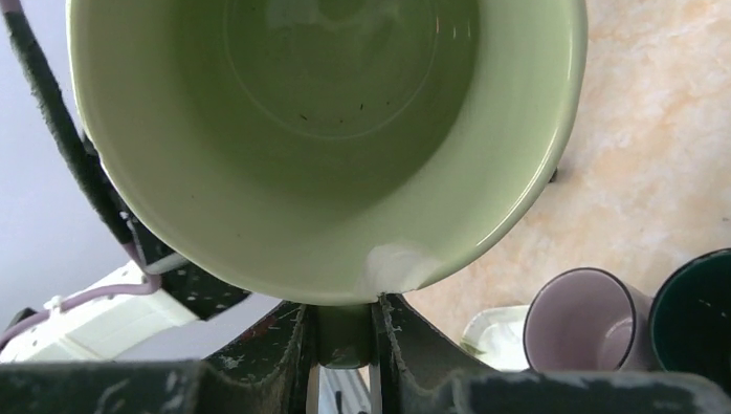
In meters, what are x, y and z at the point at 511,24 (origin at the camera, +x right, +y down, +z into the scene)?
(0.035, -0.044, 0.109)

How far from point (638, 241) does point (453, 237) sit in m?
0.361

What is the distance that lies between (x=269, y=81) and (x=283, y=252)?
0.058 metres

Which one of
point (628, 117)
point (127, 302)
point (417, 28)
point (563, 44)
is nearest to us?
point (563, 44)

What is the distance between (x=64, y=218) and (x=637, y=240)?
742 mm

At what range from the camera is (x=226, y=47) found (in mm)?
129

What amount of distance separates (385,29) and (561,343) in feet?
0.988

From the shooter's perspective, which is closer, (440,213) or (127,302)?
(440,213)

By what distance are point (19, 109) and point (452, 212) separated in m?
0.723

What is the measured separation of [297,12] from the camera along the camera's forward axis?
0.138 metres

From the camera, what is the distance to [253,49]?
0.135 metres

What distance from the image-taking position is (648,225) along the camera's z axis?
39.4 cm

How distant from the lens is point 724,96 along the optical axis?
37.9cm

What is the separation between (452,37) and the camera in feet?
0.433

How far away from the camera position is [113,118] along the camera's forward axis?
0.285ft

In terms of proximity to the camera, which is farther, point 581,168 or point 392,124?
point 581,168

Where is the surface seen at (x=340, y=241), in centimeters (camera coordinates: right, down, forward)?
(-0.6, 0.9, 11.9)

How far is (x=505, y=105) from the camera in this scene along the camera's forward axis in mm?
114

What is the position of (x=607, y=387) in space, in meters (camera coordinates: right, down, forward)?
(0.018, 0.013, 0.033)

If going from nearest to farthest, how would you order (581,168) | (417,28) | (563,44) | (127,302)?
(563,44)
(417,28)
(127,302)
(581,168)

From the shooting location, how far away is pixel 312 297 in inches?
4.22

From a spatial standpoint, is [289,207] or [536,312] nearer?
[289,207]

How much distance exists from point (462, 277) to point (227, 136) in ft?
1.667
